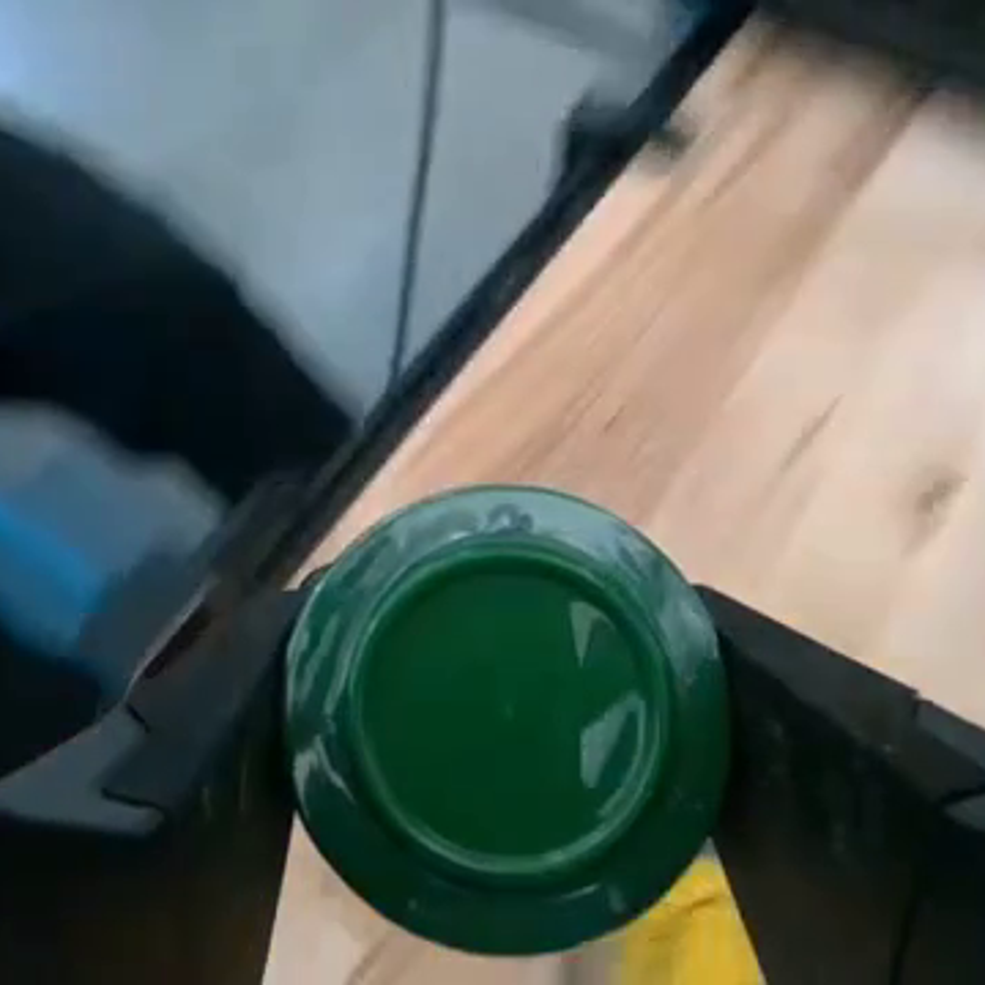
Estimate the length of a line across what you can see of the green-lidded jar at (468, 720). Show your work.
Physical size ≈ 4.2 cm
Opposite edges: (285, 720), (729, 720)
Size in the image = 729 − 285 = 444 px
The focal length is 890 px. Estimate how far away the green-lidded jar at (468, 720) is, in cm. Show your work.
Depth = focal length × physical size / size in the image = 890 × 4.2 / 444 = 8.4 cm
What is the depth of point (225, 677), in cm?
8.1
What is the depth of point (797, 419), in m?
0.342
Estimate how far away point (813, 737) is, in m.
0.073
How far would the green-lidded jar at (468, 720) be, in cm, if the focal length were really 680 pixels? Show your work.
Depth = focal length × physical size / size in the image = 680 × 4.2 / 444 = 6.4 cm
